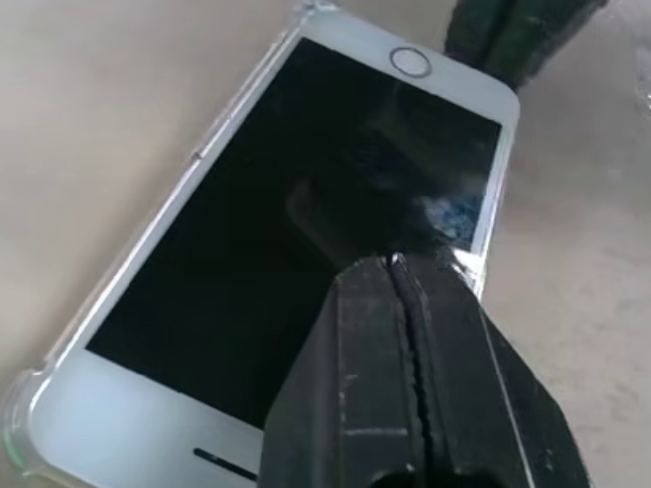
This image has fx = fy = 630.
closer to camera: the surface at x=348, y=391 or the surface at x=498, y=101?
the surface at x=348, y=391
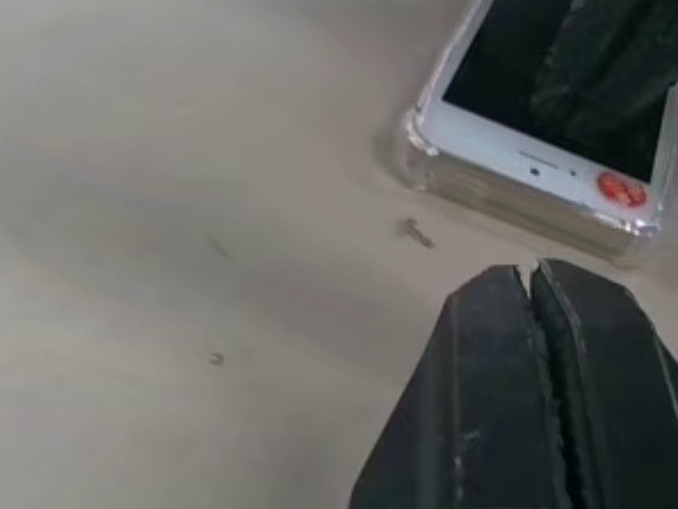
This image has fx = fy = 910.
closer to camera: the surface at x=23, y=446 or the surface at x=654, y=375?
the surface at x=654, y=375
